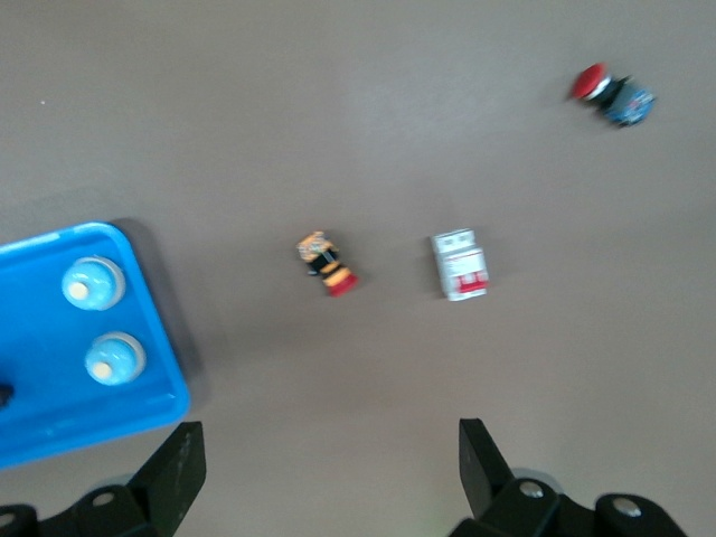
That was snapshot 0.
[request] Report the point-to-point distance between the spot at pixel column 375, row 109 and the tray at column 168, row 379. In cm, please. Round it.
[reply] They're about 42 centimeters apart.
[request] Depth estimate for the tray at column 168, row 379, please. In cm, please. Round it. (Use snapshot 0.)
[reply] I'd estimate 56 centimeters.
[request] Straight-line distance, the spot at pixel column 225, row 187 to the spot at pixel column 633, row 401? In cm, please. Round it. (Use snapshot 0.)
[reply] It comes to 60 centimeters.
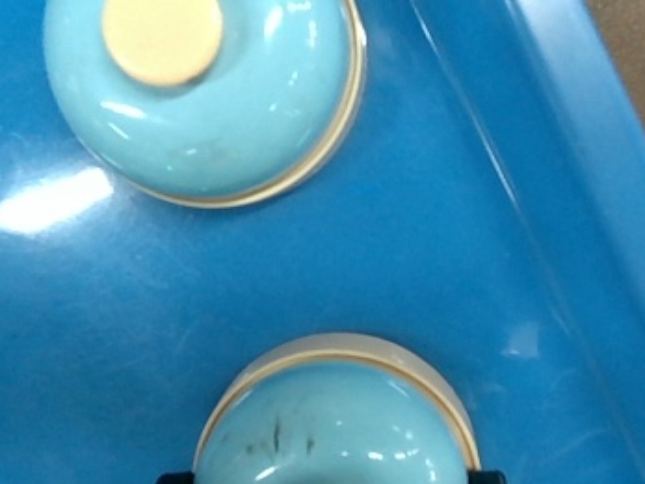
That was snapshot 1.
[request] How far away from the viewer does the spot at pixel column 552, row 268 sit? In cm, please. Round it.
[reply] Approximately 16 centimeters.
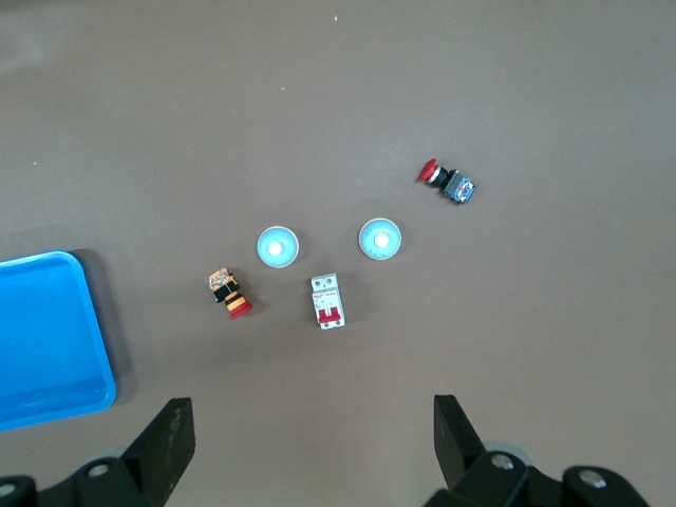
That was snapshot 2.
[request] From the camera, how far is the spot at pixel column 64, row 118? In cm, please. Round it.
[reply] The depth is 62 centimeters.
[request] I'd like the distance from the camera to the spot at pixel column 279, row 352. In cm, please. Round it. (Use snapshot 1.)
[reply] 16 centimeters from the camera.
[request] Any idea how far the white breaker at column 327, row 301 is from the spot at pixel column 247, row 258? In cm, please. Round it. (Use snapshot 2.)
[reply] Close to 15 centimeters.
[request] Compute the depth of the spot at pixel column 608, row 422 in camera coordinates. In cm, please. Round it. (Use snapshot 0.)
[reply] Roughly 59 centimeters from the viewpoint.
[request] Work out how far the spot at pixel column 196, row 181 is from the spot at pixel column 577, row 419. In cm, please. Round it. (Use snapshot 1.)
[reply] Estimated: 10 centimeters.
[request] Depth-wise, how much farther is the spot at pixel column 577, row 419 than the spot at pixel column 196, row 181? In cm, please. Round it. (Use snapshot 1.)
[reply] I'd say 3 centimeters.
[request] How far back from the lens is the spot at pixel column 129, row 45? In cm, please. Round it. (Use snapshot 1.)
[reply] It's 12 centimeters away.
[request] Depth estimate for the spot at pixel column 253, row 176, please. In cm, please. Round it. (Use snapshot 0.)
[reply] Somewhere near 50 centimeters.
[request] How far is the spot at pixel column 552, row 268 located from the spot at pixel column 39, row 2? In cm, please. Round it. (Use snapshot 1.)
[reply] Straight line: 13 centimeters.
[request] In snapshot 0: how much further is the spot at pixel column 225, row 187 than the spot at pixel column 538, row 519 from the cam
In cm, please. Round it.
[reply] Just about 41 centimeters.
